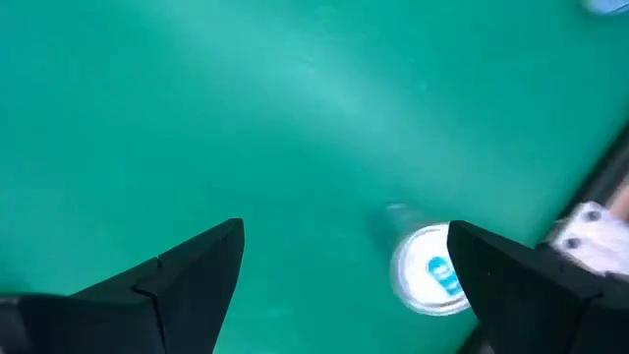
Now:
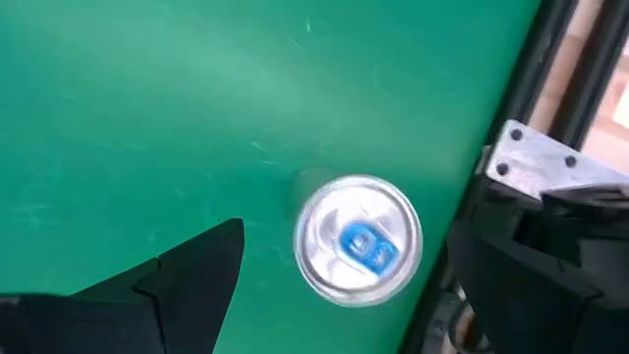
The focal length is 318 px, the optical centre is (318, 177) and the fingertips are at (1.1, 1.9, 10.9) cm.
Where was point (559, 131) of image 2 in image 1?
out of view
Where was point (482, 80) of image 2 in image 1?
[568, 161]
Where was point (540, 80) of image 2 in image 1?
[627, 173]
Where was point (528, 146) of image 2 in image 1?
[604, 228]
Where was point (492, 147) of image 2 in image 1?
[565, 222]
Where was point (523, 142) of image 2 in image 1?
[599, 223]
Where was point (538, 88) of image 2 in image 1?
[625, 179]
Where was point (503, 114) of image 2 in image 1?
[584, 195]
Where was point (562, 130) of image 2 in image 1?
out of view
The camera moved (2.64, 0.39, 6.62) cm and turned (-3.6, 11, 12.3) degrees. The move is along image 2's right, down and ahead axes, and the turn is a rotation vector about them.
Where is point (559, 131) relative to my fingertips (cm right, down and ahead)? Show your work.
Same point in image 1: out of view, so can't triangulate
Estimated depth ≈ 27.3 cm
Right of the camera ≈ 21.0 cm
Down from the camera ≈ -4.0 cm
From the fingertips = (right, down, depth) - fingertips = (21.0, -4.0, 27.3) - (1.1, 1.9, 10.9) = (19.9, -5.9, 16.4) cm
Between the fingers? no
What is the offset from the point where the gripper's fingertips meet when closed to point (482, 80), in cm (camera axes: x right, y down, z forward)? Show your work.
Same point in image 1: (568, 161)
Lens distortion: small
With the camera's turn undone = (568, 161) rotated by (3.6, -11, -12.3) degrees = (474, 103)
Parallax in y = 103 - 80 = 23 px
Pixels from centre = 103 - 177 = -74 px
Depth = (focal length * move down - pixels from centre * move ahead) / parallax = (318 * 0.39 - (-74) * 6.62) / 23 = (124.02 - (-489.88)) / 23 = 613.9 / 23 = 26.7 cm
Right of the camera = (x - centre x) * depth / focal length = (482 - 318) * 26.7 / 318 = 13.8 cm
Down from the camera = (y - centre y) * depth / focal length = (80 - 177) * 26.7 / 318 = -8.1 cm
From the fingertips = (right, down, depth) - fingertips = (13.8, -8.1, 26.7) - (1.1, 1.9, 10.9) = (12.7, -10.0, 15.8) cm
Between the fingers? no
